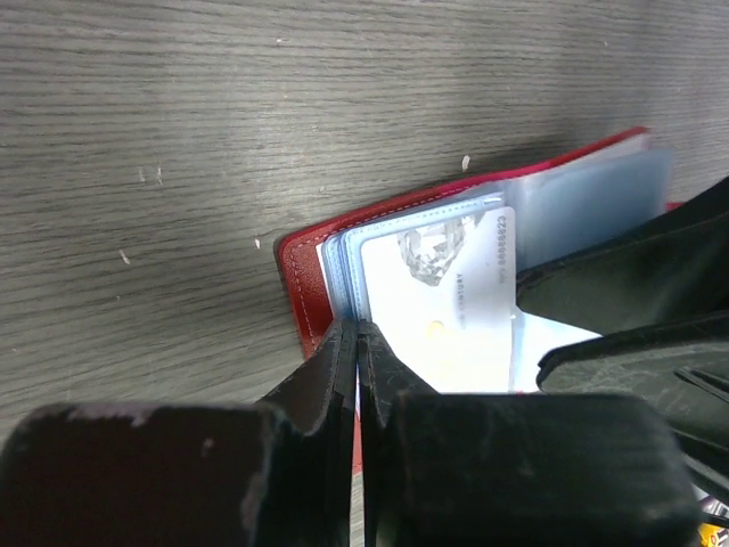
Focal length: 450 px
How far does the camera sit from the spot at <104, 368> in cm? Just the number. 11.9
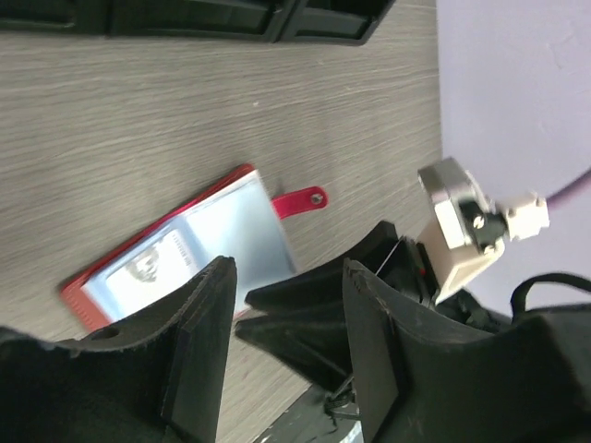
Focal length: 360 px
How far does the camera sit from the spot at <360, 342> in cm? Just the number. 10.8
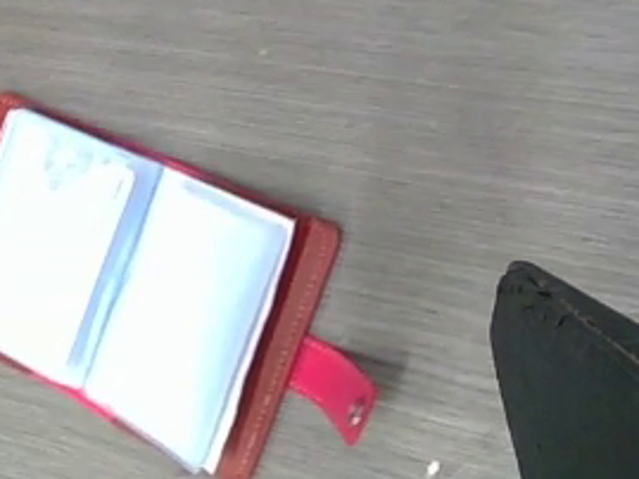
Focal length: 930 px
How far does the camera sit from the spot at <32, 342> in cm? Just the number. 36.6
